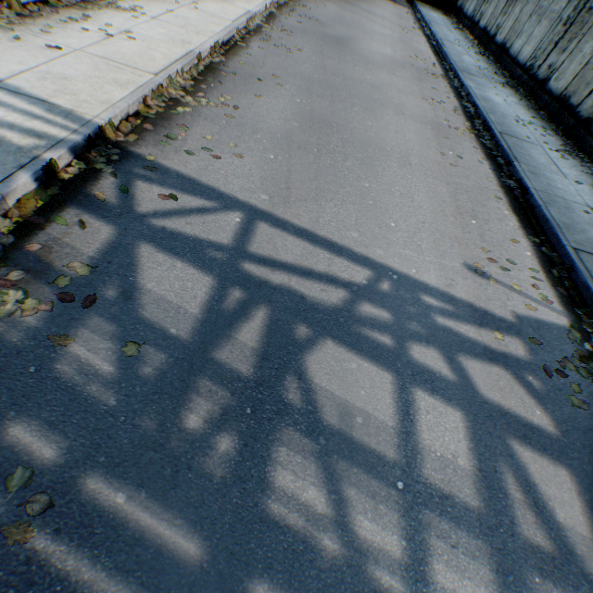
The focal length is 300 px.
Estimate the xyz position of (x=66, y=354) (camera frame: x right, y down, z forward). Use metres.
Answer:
(-1.89, 0.48, 2.44)

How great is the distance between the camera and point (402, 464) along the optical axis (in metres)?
2.55

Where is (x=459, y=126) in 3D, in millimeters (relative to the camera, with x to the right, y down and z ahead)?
(4542, -4749, 8281)

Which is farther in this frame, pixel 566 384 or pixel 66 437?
pixel 566 384

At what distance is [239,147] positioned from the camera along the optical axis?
492cm

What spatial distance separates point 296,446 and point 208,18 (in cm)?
1059

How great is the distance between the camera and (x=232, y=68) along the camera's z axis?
6871 millimetres

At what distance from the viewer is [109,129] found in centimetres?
423

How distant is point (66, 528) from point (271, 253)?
291 cm

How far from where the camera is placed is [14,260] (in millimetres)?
2809

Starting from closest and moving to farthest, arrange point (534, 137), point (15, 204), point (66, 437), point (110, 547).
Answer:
point (110, 547) → point (66, 437) → point (15, 204) → point (534, 137)

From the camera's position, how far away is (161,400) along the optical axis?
7.88 ft

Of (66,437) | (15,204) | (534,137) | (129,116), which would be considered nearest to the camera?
(66,437)

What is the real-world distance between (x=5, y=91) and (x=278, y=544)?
618cm

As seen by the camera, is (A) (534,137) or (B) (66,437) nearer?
(B) (66,437)

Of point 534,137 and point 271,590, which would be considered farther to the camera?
point 534,137

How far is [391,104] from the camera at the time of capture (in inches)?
316

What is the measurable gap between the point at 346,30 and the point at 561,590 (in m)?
16.5

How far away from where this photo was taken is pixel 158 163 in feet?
13.7

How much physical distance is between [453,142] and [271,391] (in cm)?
792

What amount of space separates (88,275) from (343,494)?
303cm

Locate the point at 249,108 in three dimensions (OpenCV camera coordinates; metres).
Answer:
(-0.92, -3.70, 5.85)

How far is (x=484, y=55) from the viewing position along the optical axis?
15266mm
